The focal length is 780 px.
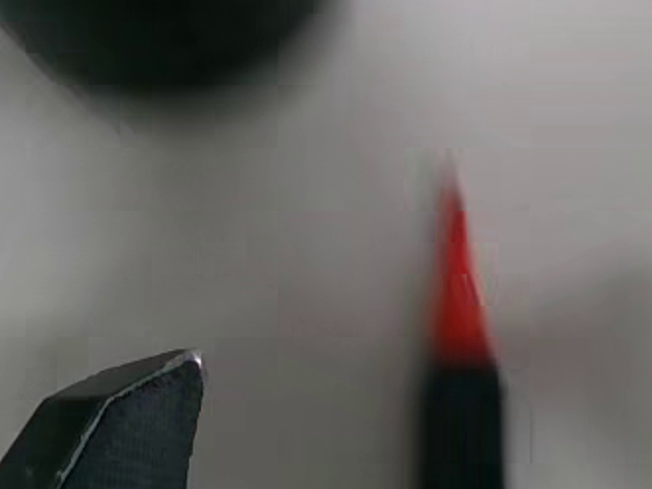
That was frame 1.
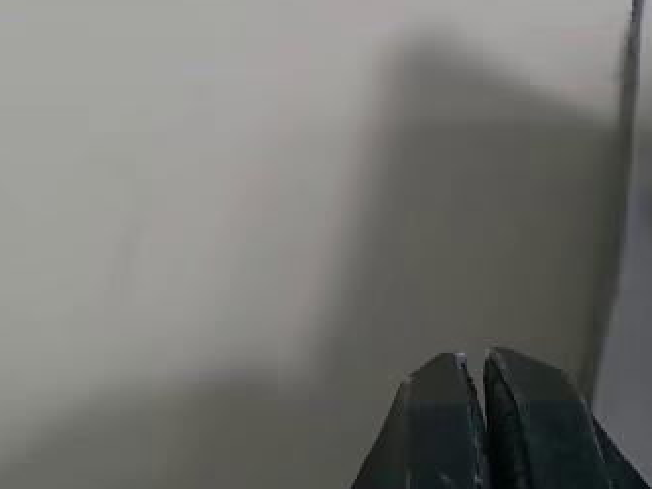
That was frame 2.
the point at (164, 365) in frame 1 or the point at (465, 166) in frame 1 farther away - the point at (465, 166) in frame 1
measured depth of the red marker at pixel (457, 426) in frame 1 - 11 centimeters
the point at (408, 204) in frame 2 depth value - 14 centimeters
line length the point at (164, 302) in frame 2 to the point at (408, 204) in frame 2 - 5 centimeters
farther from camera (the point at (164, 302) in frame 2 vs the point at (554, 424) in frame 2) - the point at (164, 302) in frame 2
